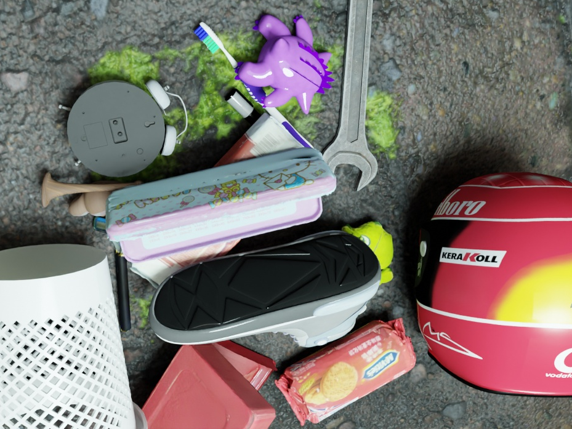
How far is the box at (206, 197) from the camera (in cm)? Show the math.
Edges: (106, 232), (335, 178)
Actual size: about 22.6 cm
Size in the image = sqrt((335 - 106)^2 + (232 - 178)^2) = 235 px
Focal length: about 560 px
Depth = focal length * actual size / size in the image = 560 * 22.6 / 235 = 53.9 cm
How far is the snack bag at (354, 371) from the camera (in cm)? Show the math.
Edges: (289, 405), (410, 337)
Actual size: about 17.4 cm
Size in the image = sqrt((410 - 289)^2 + (405 - 337)^2) = 139 px
Depth = focal length * actual size / size in the image = 560 * 17.4 / 139 = 70.1 cm
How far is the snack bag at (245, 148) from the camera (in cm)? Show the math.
Edges: (288, 131), (155, 287)
Actual size: about 22.2 cm
Size in the image = sqrt((288 - 155)^2 + (287 - 131)^2) = 205 px
Depth = focal length * actual size / size in the image = 560 * 22.2 / 205 = 60.6 cm
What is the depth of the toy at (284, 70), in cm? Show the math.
Edges: (301, 15), (302, 111)
Actual size: about 9.7 cm
Size in the image = sqrt((302 - 301)^2 + (111 - 15)^2) = 96 px
Depth = focal length * actual size / size in the image = 560 * 9.7 / 96 = 56.6 cm
